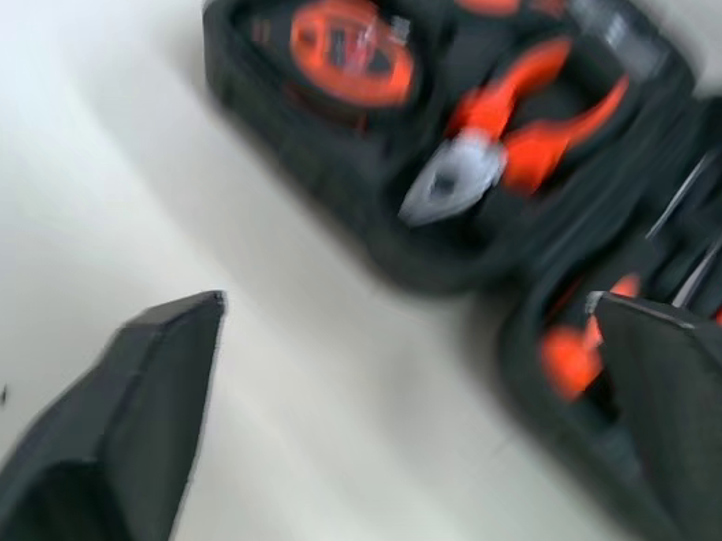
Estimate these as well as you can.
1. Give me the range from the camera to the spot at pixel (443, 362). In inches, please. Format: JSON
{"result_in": 6.8}
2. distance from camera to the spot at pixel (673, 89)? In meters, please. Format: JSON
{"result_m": 0.242}
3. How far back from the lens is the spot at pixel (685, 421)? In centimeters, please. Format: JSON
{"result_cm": 7.3}
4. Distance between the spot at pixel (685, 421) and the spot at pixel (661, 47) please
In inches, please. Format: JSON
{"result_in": 9.4}
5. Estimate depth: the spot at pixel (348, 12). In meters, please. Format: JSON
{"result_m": 0.218}
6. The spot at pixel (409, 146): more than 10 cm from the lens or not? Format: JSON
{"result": true}
